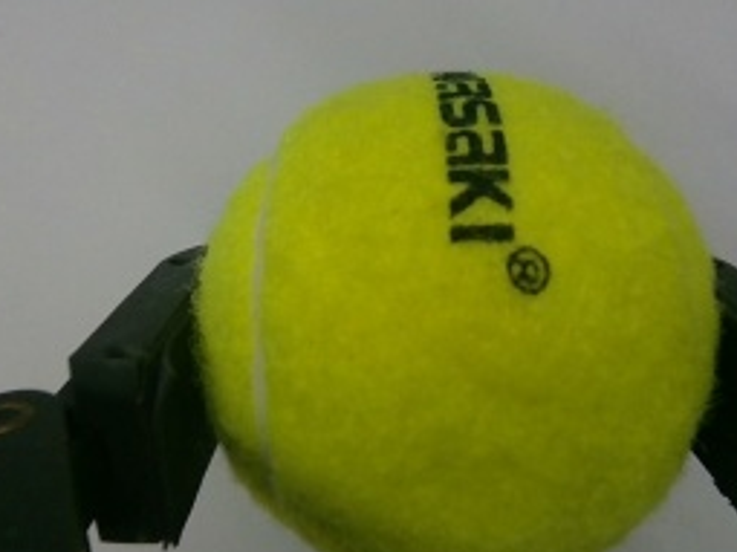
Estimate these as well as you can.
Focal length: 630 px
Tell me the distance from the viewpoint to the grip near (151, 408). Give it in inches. About 2.8 in
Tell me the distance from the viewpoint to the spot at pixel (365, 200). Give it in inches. About 2.6 in
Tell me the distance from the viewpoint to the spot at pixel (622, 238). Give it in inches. About 2.5 in
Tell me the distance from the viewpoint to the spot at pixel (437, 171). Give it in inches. About 2.6 in
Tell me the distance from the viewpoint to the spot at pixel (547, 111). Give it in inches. About 2.8 in
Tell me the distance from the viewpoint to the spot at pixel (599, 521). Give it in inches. About 2.6 in
